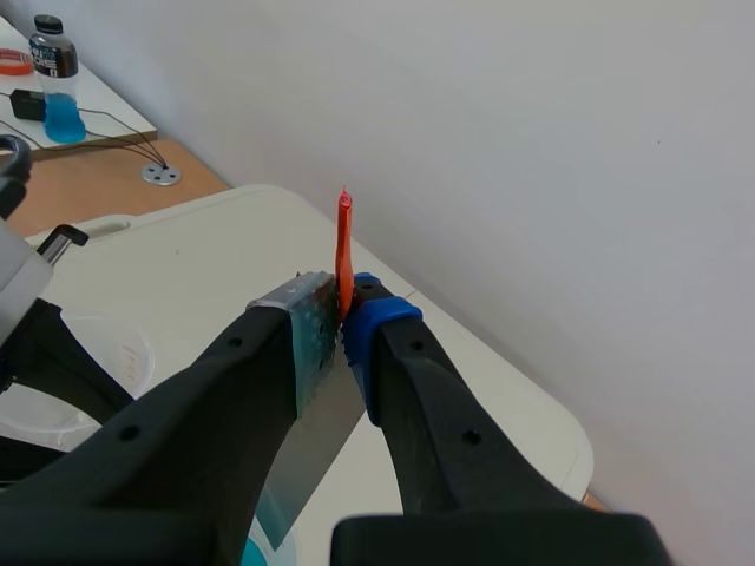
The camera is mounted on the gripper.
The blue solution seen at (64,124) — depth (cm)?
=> Close to 90cm.
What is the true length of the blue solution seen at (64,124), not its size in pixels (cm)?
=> Around 9cm long.
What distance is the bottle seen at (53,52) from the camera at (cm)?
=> 79cm.
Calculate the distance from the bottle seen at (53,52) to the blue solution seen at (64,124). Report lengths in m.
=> Close to 0.15m.
